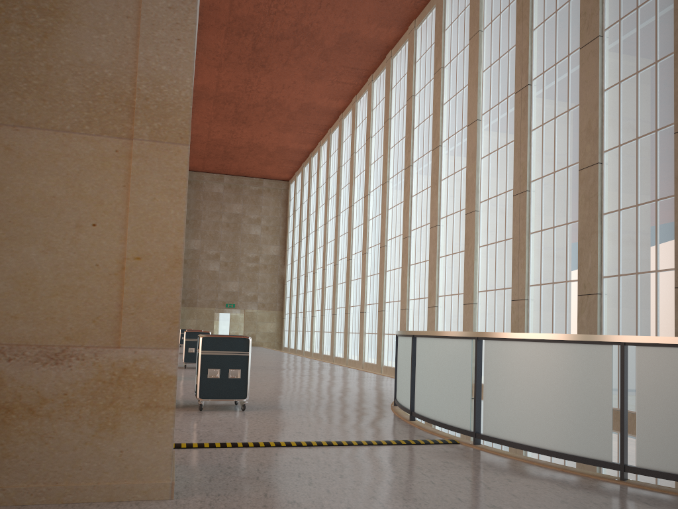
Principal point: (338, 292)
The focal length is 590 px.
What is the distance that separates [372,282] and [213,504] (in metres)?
28.5

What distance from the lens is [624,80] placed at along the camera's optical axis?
15.0 meters

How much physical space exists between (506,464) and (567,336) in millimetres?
1887

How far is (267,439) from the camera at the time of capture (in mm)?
9001

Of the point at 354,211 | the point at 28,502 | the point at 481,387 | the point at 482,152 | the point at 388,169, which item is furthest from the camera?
the point at 354,211

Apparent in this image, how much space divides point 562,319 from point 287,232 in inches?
1800

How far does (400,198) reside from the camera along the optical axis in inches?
1180

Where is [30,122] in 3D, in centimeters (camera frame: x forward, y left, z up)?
(561, 296, 163)

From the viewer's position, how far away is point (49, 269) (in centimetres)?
558

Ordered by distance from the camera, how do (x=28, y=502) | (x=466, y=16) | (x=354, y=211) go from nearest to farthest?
1. (x=28, y=502)
2. (x=466, y=16)
3. (x=354, y=211)

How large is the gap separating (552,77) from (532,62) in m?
1.37

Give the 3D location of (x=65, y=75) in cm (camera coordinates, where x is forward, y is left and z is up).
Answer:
(572, 266, 212)

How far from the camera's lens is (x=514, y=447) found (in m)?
8.35

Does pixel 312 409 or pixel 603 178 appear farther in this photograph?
pixel 603 178

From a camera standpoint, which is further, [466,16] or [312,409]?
[466,16]

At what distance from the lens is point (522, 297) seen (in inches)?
737

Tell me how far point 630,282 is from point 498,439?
7995 millimetres

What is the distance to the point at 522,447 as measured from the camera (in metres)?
8.22

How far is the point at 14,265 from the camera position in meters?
5.50

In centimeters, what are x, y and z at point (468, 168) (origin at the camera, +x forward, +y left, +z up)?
(2276, -503, 485)

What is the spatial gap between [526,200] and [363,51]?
58.8 ft

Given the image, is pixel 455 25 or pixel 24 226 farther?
pixel 455 25

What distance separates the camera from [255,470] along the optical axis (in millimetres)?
6985
